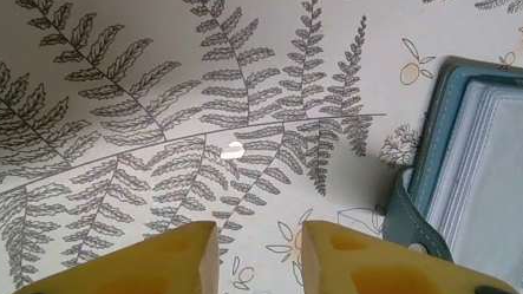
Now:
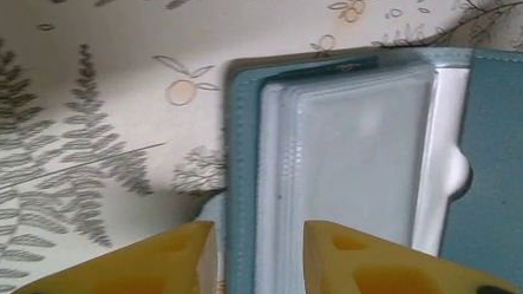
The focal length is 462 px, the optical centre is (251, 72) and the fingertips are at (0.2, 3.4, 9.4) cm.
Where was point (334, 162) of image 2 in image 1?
[503, 161]
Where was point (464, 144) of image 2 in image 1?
out of view
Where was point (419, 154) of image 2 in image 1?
out of view
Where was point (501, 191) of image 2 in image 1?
out of view
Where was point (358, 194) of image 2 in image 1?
[509, 195]
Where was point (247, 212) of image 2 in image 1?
[427, 190]
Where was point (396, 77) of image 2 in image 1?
out of view
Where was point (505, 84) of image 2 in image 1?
out of view
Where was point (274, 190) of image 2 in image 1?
[453, 175]
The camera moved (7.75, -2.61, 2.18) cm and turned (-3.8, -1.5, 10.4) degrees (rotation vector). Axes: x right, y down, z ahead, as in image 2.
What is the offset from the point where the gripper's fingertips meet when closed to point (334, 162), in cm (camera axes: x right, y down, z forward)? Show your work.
Same point in image 1: (503, 161)
Lens distortion: small
With the camera's turn undone = (503, 161) rotated by (3.8, 1.5, -10.4) degrees = (526, 83)
Parallax in x = 526 − 334 = 192 px
Pixels from centre = 526 − 251 = 275 px
Depth = (focal length × move right − pixels from centre × move ahead) ÷ parallax = (462 × 7.75 − 275 × 2.18) ÷ 192 = (3580.5 − 599.5) ÷ 192 = 2981 ÷ 192 = 15.5 cm
Right of the camera = (x − centre x) × depth ÷ focal length = (334 − 251) × 15.5 ÷ 462 = 2.8 cm
Down from the camera = (y − centre y) × depth ÷ focal length = (162 − 72) × 15.5 ÷ 462 = 3.0 cm
From the fingertips = (right, down, depth) − fingertips = (2.8, 3.0, 15.5) − (0.2, 3.4, 9.4) = (2.6, -0.4, 6.1) cm
Between the fingers? no
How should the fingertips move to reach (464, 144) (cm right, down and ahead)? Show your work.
Same point in image 1: out of view, so can't triangulate
Estimated depth ≈ 18.0 cm
Right of the camera = (x − centre x) × depth ÷ focal length = (464 − 251) × 18.0 ÷ 462 = 8.3 cm
Down from the camera = (y − centre y) × depth ÷ focal length = (144 − 72) × 18.0 ÷ 462 = 2.8 cm
From the fingertips = (right, down, depth) − fingertips = (8.3, 2.8, 18.0) − (0.2, 3.4, 9.4) = (8.1, -0.6, 8.6) cm
Between the fingers? no
